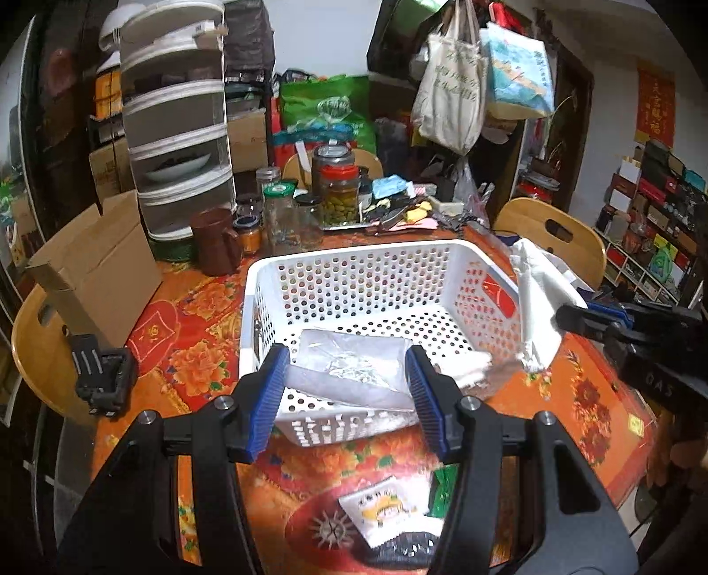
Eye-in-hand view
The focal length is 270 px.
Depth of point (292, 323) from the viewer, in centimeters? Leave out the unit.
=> 38.1
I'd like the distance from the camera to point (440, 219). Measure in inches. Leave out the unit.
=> 25.9
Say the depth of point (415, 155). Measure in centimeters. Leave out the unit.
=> 107.9
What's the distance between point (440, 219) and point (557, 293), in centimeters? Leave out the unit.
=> 54.3
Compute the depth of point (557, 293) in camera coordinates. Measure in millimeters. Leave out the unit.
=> 148
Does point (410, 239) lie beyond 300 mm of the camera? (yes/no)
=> yes
